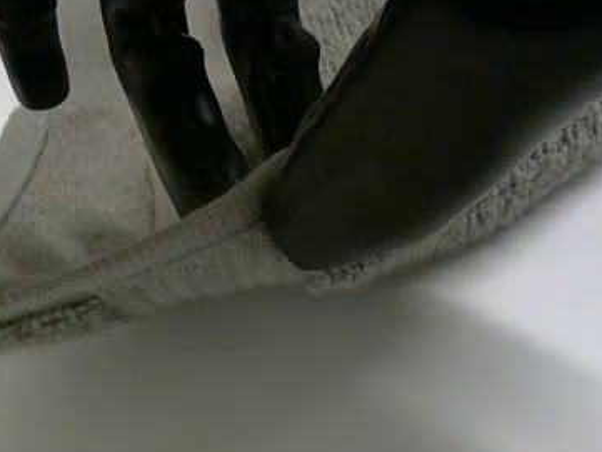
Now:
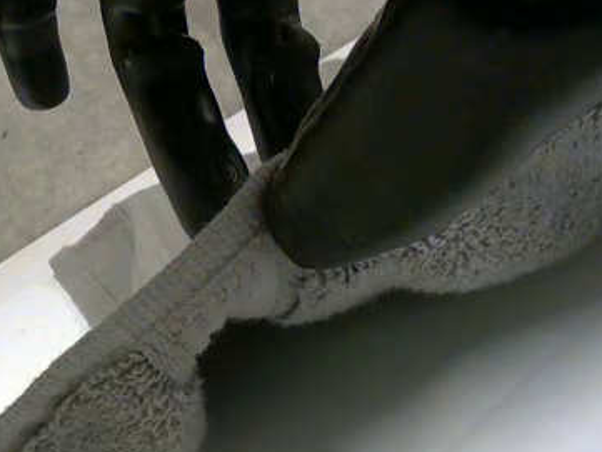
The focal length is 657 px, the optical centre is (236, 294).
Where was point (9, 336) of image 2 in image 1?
out of view
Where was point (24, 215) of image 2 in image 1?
out of view
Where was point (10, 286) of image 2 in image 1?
out of view
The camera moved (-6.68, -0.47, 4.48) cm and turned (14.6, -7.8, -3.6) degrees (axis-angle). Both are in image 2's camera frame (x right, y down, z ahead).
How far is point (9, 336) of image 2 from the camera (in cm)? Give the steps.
Same point in image 1: out of view, so can't triangulate
Depth by eye ≈ 40.8 cm
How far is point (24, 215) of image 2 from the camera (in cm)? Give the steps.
Same point in image 1: out of view, so can't triangulate
Depth by eye ≈ 64.0 cm
